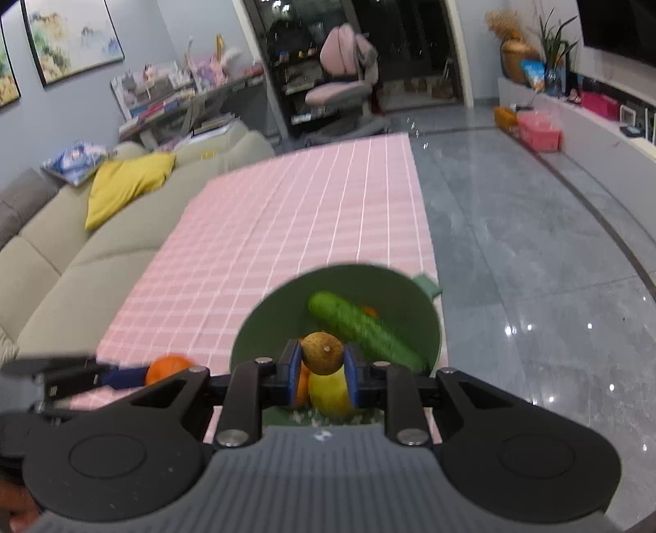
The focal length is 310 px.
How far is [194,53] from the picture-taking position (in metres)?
2.081

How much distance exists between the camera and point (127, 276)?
0.673 metres

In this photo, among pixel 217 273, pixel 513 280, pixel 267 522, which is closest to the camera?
pixel 267 522

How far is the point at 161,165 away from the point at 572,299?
1.675 meters

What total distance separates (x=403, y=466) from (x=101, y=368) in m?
0.212

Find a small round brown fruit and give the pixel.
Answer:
(323, 353)

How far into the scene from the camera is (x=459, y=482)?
0.040m

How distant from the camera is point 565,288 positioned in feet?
2.396

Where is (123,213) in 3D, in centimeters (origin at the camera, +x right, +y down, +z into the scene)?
(-81.1, -25.3, 102.6)

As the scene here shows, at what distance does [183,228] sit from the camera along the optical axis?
2.436 feet

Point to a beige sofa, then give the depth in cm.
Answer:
(82, 263), 85.2 cm

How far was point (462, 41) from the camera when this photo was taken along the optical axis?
1.834 metres

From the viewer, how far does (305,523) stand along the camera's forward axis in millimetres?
34

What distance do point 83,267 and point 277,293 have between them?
35.90 inches

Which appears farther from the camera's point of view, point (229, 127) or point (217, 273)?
point (229, 127)

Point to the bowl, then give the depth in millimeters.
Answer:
[271,320], 327 millimeters

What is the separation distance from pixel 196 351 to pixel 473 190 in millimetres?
1288

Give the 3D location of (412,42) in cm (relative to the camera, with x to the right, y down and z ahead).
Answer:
(104.4, -280.4, 278.5)

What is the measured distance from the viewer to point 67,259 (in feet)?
3.160

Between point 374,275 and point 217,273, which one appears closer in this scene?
point 374,275

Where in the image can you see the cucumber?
(361, 332)
